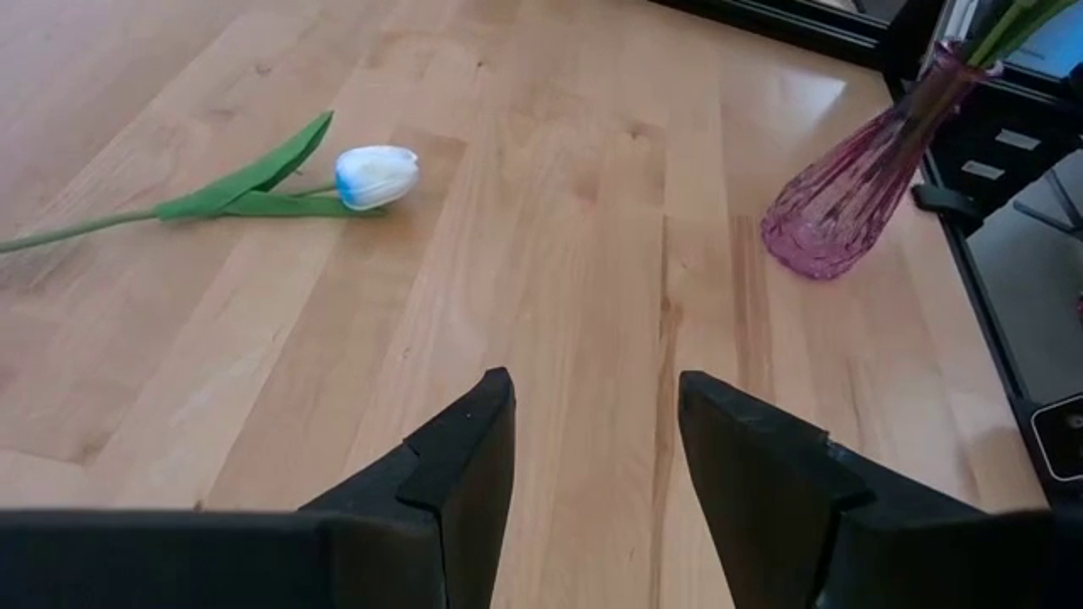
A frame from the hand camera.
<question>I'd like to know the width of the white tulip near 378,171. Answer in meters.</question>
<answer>0.045</answer>
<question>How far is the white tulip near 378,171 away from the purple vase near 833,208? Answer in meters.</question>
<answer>0.275</answer>
